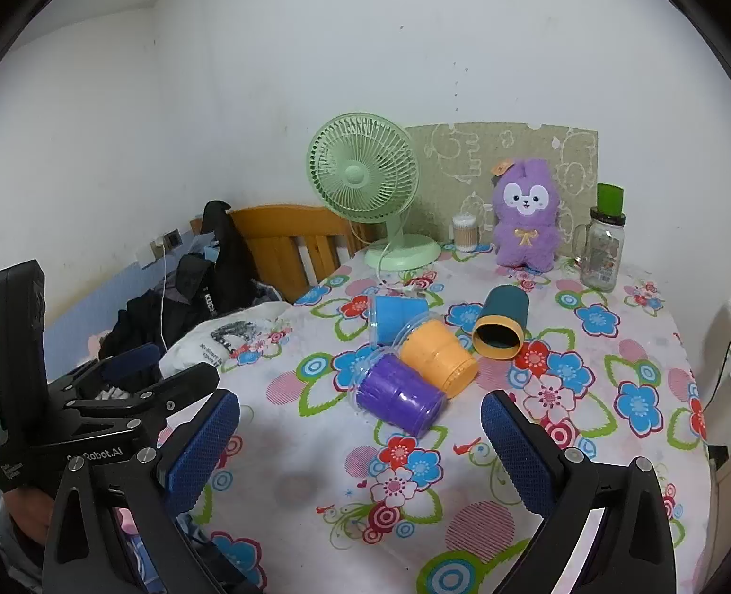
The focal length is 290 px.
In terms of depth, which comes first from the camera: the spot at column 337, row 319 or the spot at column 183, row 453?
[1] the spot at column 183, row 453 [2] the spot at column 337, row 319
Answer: [1] the spot at column 183, row 453
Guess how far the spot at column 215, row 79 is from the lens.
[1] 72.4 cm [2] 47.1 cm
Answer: [1] 72.4 cm
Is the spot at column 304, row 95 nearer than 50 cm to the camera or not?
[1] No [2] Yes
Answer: [1] No
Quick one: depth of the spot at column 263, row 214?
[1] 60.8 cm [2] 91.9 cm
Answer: [2] 91.9 cm
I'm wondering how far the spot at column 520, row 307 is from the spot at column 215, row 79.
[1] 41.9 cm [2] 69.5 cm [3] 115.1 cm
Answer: [3] 115.1 cm
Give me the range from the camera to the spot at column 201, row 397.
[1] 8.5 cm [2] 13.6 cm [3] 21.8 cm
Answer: [2] 13.6 cm
